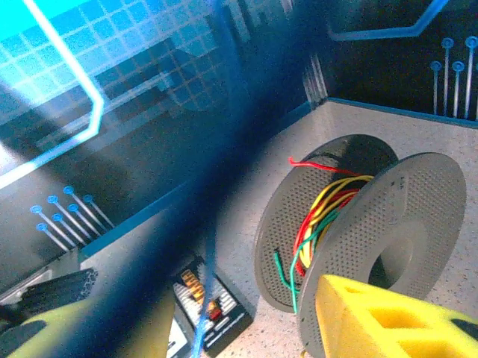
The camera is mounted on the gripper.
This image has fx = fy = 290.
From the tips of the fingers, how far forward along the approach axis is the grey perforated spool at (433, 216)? Around 140 millimetres forward.
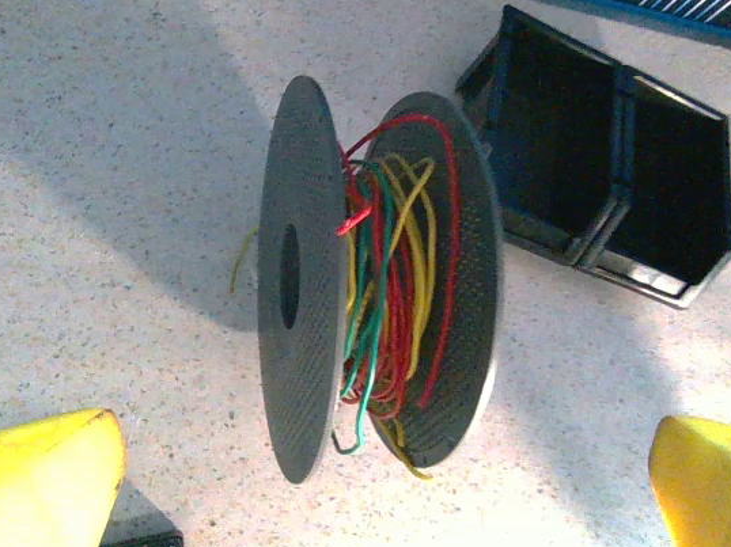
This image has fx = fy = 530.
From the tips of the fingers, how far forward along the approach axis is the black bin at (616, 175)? Around 325 millimetres forward.
